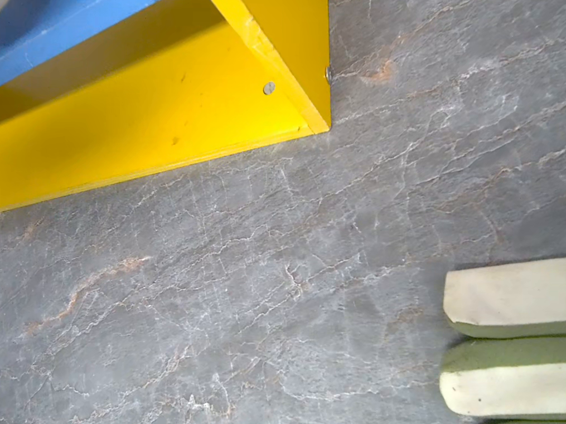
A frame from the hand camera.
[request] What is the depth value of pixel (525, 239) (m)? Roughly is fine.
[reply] Roughly 0.20 m from the viewpoint.
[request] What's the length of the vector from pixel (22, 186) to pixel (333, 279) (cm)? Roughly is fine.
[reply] 37 cm
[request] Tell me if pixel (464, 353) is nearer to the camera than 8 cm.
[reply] No
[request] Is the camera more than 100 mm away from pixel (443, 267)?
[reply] Yes
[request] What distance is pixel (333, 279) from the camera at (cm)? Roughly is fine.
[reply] Estimated at 23 cm.
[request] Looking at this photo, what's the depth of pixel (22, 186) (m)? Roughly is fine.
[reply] The camera is 0.41 m from pixel (22, 186).
